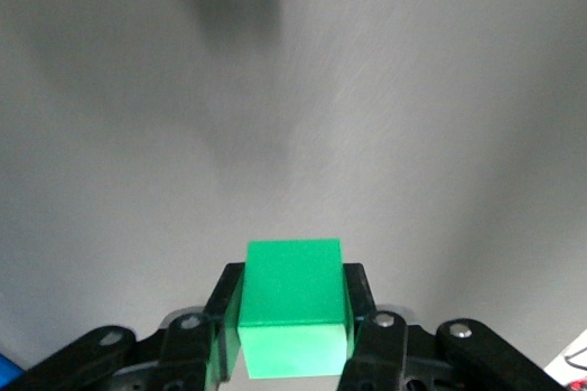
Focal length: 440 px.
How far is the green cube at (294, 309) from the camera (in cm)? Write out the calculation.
True span ≈ 4.4 cm
Edge pixels: (292, 241), (296, 376)
Span in pixels = √((296 − 292)² + (376 − 241)²) = 135 px
Distance from the camera = focal length × true span ÷ span in pixels = 440 × 4.4 ÷ 135 = 14.3 cm
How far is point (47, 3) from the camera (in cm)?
18.8
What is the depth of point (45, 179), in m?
0.258
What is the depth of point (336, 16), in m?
0.203
